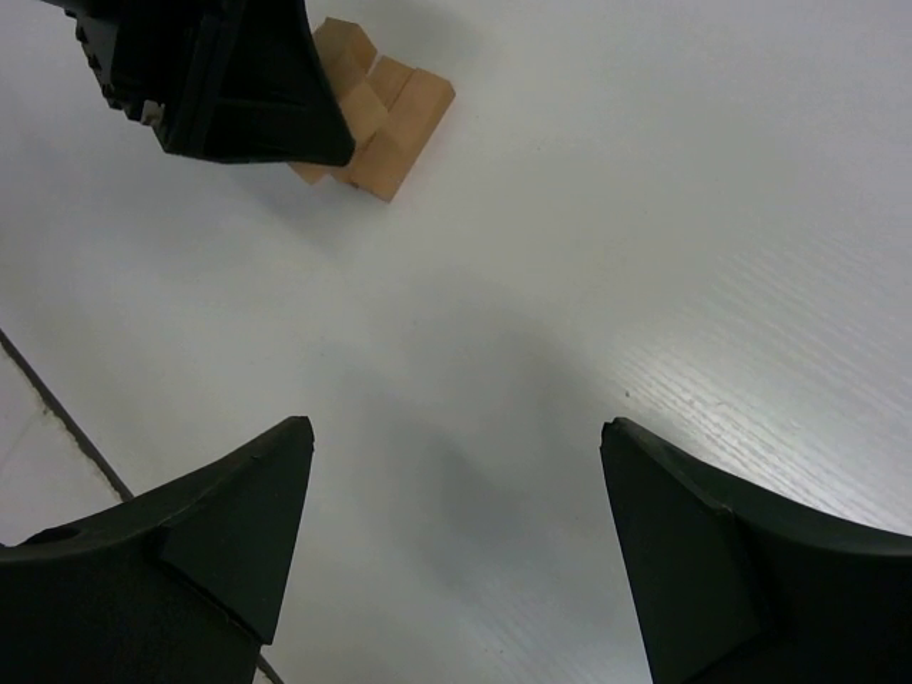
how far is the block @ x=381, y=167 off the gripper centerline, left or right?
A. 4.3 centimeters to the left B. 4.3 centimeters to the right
A.
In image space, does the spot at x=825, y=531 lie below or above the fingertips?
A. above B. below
B.
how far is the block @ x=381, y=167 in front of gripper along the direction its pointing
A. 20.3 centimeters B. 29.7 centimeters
A.
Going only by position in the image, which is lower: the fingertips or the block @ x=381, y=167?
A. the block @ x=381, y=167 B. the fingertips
B.
